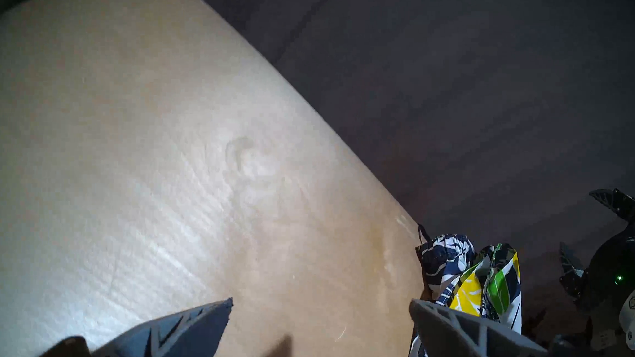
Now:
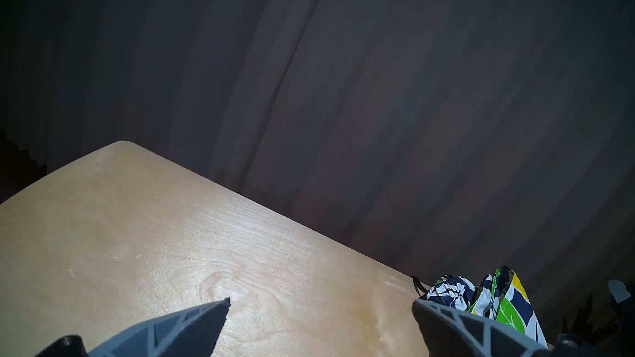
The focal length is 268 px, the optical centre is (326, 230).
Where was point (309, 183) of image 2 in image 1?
[330, 103]
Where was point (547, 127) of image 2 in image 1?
[574, 140]
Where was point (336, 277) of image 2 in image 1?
[356, 194]
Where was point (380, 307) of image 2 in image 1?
[389, 238]
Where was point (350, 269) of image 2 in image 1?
[369, 193]
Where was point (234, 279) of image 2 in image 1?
[263, 153]
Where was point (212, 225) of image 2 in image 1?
[247, 89]
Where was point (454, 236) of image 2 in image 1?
[447, 208]
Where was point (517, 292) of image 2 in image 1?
[512, 269]
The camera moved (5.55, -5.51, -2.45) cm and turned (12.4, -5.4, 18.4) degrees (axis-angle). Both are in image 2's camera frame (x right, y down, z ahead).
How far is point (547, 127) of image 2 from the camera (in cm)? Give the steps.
In image 1: (574, 140)
Lens distortion: too large to triangulate
Estimated depth ≈ 76.0 cm
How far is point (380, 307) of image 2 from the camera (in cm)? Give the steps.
In image 1: (389, 238)
Lens distortion: small
Corrected for the turn = (389, 238) rotated by (-12.4, 5.4, -18.4) degrees = (427, 272)
Parallax in x = 427 - 380 = 47 px
Pixels from centre = 427 - 326 = 101 px
Depth = (focal length * move right - pixels from centre * move ahead) / parallax = (268 * 5.55 - 101 * (-2.45)) / 47 = (1487.4 - (-247.45)) / 47 = 1734.85 / 47 = 36.9 cm
